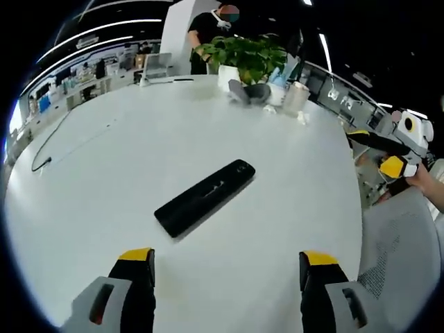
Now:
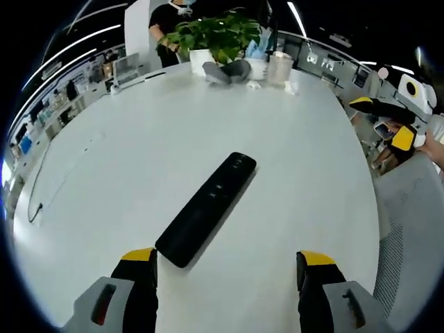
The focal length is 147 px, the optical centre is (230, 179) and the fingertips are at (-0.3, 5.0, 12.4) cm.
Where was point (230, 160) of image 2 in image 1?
[235, 164]
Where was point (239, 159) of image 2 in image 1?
[243, 166]
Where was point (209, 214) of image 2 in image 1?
[206, 200]
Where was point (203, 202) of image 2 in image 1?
[204, 190]
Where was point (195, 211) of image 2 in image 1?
[195, 195]
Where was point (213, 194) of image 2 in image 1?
[215, 186]
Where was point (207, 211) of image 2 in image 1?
[205, 198]
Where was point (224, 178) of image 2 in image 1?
[227, 177]
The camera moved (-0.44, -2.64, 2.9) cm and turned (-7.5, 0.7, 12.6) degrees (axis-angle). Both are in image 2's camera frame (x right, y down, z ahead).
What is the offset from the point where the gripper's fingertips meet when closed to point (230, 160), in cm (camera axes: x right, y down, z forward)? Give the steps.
In image 1: (235, 164)
Lens distortion: small
Corrected for the turn = (235, 164) rotated by (7.5, -0.7, -12.6) degrees = (228, 144)
Disparity in y = 144 − 160 = -16 px
Pixels from centre = 144 − 179 = -35 px
Depth = (focal length × move down − pixels from centre × move ahead) ÷ disparity = (147 × (-2.64) − (-35) × 2.9) ÷ (-16) = (-388.08 − (-101.5)) ÷ (-16) = -286.58 ÷ (-16) = 17.9 cm
Right of the camera = (x − centre x) × depth ÷ focal length = (230 − 230) × 17.9 ÷ 147 = 0.0 cm
Down from the camera = (y − centre y) × depth ÷ focal length = (160 − 179) × 17.9 ÷ 147 = -2.3 cm
From the fingertips = (right, down, depth) − fingertips = (0.0, -2.3, 17.9) − (-0.3, 5.0, 12.4) = (0.3, -7.3, 5.5) cm
Between the fingers? no
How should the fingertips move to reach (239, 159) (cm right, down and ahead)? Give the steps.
In image 1: (243, 166)
Lens distortion: small
Corrected for the turn = (243, 166) rotated by (7.5, -0.7, -12.6) degrees = (236, 144)
Disparity in y = 144 − 159 = -15 px
Pixels from centre = 144 − 179 = -35 px
Depth = (focal length × move down − pixels from centre × move ahead) ÷ disparity = (147 × (-2.64) − (-35) × 2.9) ÷ (-15) = (-388.08 − (-101.5)) ÷ (-15) = -286.58 ÷ (-15) = 19.1 cm
Right of the camera = (x − centre x) × depth ÷ focal length = (239 − 230) × 19.1 ÷ 147 = 1.2 cm
Down from the camera = (y − centre y) × depth ÷ focal length = (159 − 179) × 19.1 ÷ 147 = -2.6 cm
From the fingertips = (right, down, depth) − fingertips = (1.2, -2.6, 19.1) − (-0.3, 5.0, 12.4) = (1.5, -7.6, 6.7) cm
Between the fingers? no
